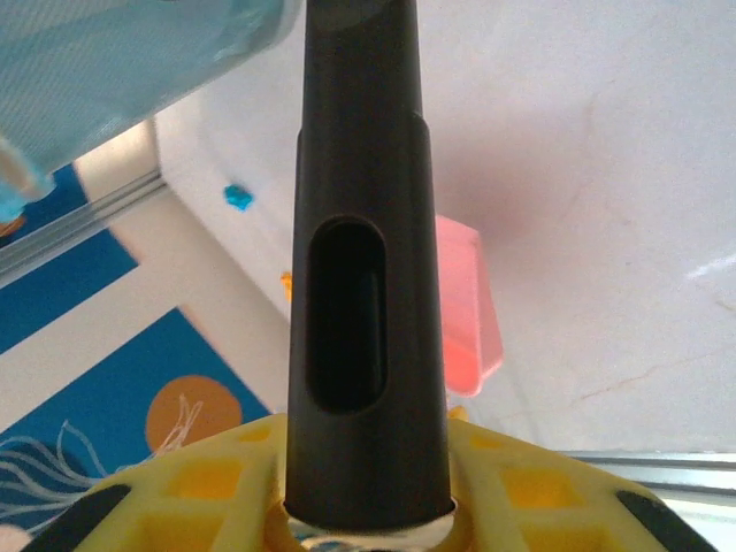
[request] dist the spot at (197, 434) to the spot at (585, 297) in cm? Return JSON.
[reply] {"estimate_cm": 70.4}
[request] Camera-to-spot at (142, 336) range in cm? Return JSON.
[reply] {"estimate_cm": 82.0}
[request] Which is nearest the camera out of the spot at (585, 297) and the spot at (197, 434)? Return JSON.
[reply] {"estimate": "spot at (585, 297)"}
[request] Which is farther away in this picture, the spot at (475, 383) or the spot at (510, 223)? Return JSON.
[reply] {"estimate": "spot at (510, 223)"}
